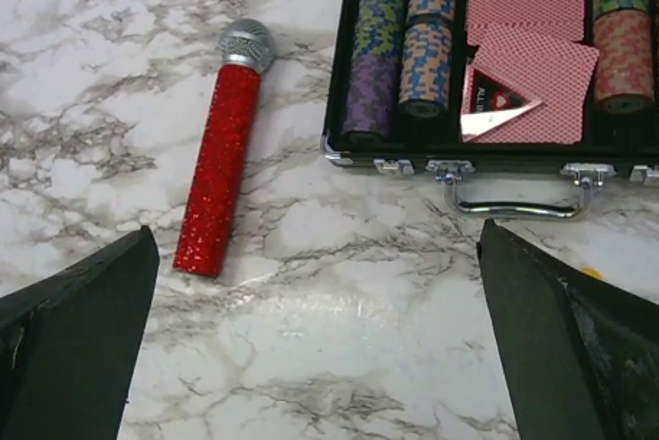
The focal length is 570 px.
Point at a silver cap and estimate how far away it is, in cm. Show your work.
Pixel: (247, 44)
Edge pixels: (221, 36), (275, 51)
Size in the image = √((275 − 221)² + (51 − 36)²) = 56 px
True size ≈ 5.0 cm
Distance = focal length × true size / size in the image = 570 × 5.0 / 56 = 50.9 cm
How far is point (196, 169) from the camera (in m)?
0.480
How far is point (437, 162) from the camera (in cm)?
42.1
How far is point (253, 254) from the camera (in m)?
0.478
